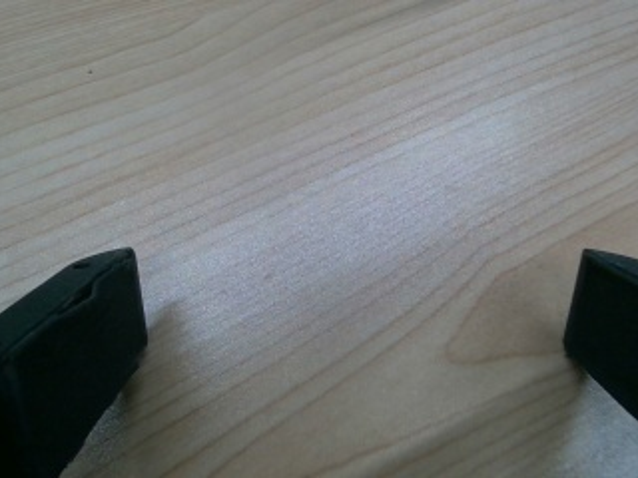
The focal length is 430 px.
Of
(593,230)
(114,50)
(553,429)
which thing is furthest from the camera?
(114,50)

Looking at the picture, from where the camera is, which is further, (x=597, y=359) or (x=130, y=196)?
(x=130, y=196)

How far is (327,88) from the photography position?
0.428ft

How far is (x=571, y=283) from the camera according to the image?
0.347ft

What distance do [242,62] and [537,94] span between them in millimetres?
91

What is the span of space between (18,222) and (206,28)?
83 millimetres

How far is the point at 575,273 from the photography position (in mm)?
107

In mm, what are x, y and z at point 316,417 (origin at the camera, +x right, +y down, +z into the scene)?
(-1, 38, 91)

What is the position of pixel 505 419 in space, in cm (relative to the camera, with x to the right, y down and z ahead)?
(3.9, 3.8, 9.2)

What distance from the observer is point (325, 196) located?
0.114 meters

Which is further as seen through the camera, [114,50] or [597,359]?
[114,50]

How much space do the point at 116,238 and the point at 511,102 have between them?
4.66 inches

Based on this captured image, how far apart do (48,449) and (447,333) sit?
3.11 inches

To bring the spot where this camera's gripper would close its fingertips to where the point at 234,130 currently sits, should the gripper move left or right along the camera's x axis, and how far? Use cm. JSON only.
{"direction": "left", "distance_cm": 3.2}

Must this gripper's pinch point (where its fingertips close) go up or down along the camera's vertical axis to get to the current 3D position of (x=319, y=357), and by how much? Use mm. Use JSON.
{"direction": "down", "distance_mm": 20}

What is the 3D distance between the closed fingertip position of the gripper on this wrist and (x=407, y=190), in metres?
0.025

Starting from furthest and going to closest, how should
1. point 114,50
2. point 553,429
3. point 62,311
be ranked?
point 114,50 → point 553,429 → point 62,311

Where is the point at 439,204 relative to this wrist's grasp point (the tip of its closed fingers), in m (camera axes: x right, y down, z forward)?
(0.024, -0.016, 0.002)

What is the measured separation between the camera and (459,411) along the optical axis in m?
0.092

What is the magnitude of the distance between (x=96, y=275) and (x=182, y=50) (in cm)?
9.2

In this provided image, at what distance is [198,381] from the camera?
0.093m

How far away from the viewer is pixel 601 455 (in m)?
0.089

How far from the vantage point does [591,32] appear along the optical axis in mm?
145

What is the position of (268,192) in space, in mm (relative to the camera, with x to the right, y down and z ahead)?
(-14, -12, 114)

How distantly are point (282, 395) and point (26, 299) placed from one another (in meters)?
0.052

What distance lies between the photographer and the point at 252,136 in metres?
0.122

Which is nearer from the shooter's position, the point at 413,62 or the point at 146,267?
the point at 146,267
